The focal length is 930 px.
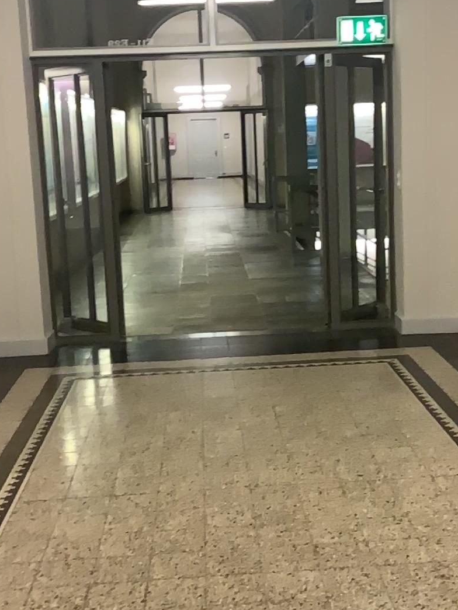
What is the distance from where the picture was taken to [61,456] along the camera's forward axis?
4.49m

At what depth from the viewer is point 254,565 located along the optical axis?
3328mm

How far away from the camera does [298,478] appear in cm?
414

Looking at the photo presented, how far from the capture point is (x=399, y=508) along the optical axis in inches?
148

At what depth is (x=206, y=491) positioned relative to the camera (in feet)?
13.2

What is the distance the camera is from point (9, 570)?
3367 mm

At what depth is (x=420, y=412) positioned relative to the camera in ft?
16.2
